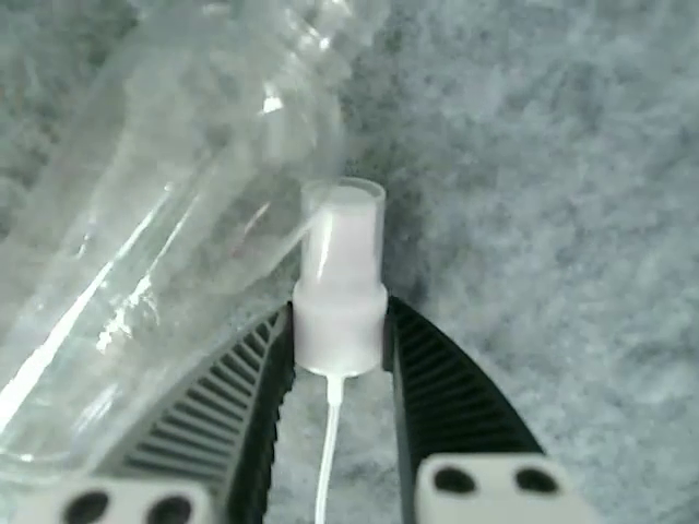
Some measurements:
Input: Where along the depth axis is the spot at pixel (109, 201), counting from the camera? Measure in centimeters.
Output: I'd estimate 12.4 cm.
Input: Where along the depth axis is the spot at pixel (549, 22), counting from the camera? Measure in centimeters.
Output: I'd estimate 10.8 cm.
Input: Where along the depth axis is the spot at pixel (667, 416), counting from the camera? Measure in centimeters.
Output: I'd estimate 15.3 cm.
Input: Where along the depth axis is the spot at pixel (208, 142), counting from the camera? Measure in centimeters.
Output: I'd estimate 11.7 cm.
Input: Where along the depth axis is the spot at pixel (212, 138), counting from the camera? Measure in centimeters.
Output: I'd estimate 11.7 cm.
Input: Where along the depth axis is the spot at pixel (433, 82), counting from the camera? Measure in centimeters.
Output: I'd estimate 11.3 cm.
